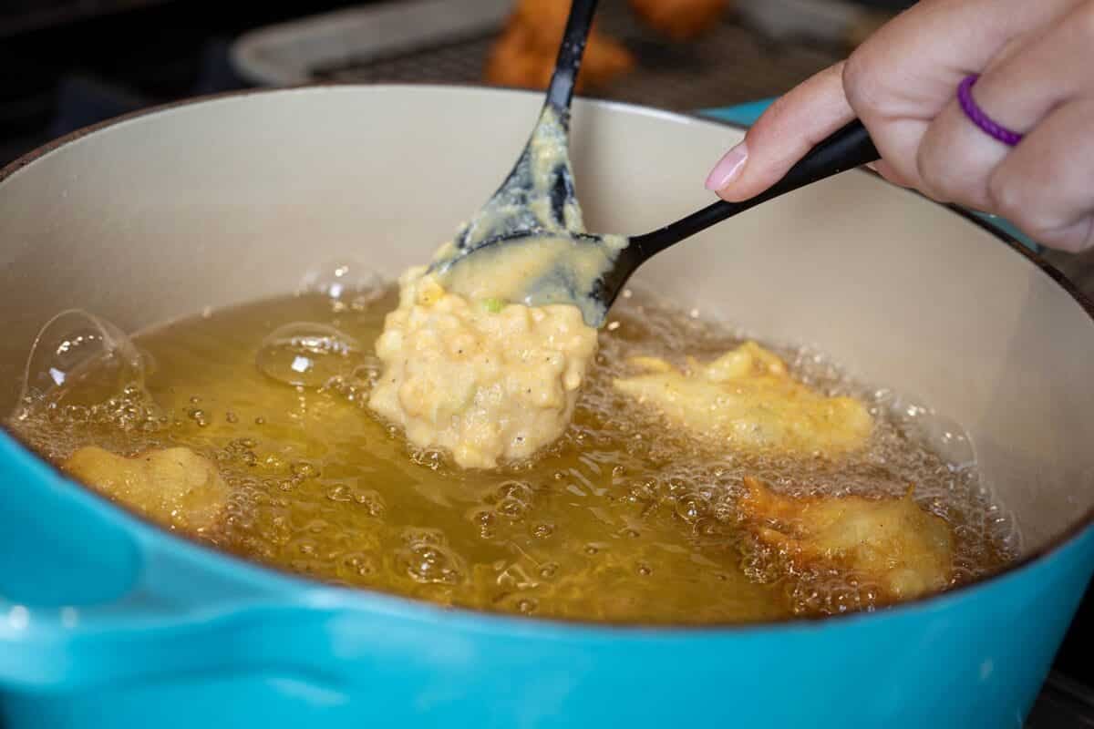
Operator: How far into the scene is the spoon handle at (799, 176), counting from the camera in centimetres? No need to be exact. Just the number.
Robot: 45
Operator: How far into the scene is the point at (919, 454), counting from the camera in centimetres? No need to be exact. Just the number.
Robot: 51
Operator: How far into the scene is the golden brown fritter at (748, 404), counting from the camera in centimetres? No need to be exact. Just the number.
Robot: 50
